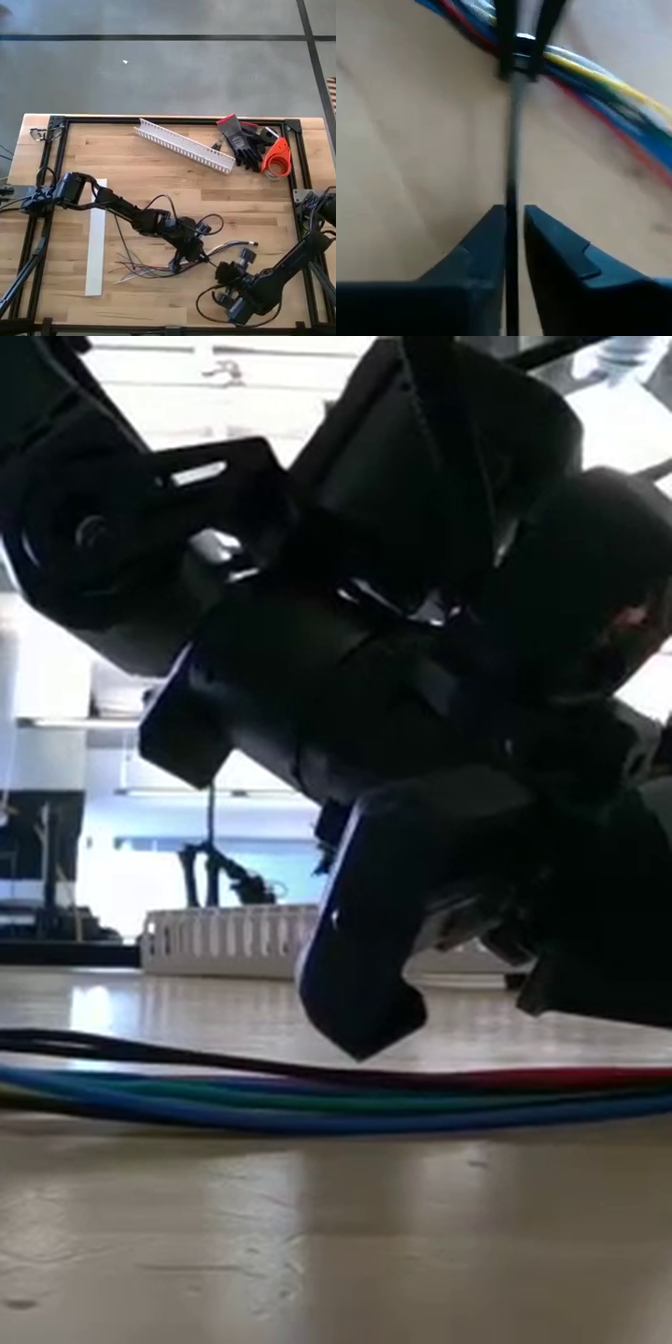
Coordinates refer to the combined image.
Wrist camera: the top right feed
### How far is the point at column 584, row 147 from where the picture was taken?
Close to 130 mm.

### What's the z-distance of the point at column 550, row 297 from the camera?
75 mm or so.

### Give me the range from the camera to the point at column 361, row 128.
Close to 109 mm.

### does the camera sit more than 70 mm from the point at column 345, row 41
yes

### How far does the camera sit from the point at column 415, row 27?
Estimated at 120 mm.

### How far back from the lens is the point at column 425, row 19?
It's about 122 mm away.

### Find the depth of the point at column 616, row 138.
Somewhere near 134 mm.

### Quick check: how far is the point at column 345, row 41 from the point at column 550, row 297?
That's roughly 115 mm.

